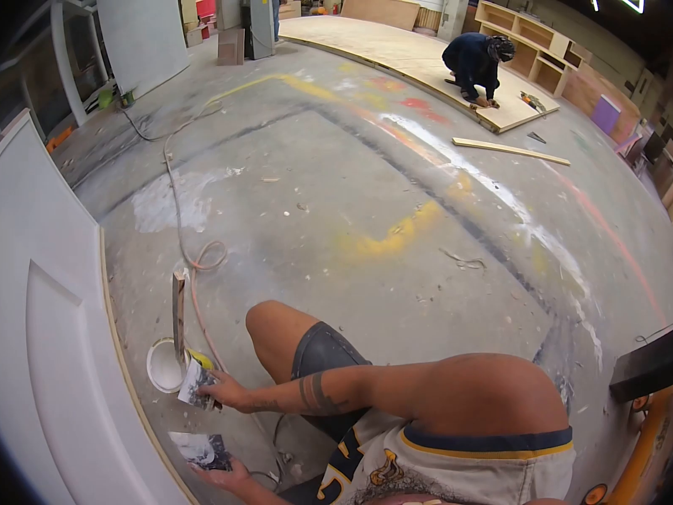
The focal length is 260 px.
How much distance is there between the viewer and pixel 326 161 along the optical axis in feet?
4.193

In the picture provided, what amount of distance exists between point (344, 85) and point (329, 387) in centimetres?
213.9

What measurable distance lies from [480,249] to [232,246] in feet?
3.457

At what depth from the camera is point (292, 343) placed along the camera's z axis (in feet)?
1.709

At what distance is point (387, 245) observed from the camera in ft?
3.354

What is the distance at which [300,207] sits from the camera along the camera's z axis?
1110mm

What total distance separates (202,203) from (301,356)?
37.89 inches

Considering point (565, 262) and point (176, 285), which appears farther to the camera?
point (565, 262)

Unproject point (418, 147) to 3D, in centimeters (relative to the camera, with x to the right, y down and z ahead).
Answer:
(47.9, -61.7, 137.9)

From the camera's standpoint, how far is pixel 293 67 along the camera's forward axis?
2090 millimetres

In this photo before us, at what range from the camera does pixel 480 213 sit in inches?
44.40

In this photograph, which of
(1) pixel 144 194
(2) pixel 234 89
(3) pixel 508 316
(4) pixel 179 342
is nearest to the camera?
(4) pixel 179 342

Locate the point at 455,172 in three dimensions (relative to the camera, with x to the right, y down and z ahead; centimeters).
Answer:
(65.7, -44.7, 127.8)

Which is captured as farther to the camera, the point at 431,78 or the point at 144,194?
the point at 431,78

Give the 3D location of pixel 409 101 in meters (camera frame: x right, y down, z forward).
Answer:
(0.564, -1.194, 1.739)

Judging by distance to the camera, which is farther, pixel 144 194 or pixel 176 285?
pixel 144 194

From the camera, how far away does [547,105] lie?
2044 mm

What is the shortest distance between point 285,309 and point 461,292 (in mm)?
683

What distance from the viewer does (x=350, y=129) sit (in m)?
1.453

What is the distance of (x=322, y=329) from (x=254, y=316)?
173 millimetres

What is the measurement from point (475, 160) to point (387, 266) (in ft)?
3.269

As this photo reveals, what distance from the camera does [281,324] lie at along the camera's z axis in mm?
558

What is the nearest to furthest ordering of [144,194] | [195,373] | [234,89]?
1. [195,373]
2. [144,194]
3. [234,89]
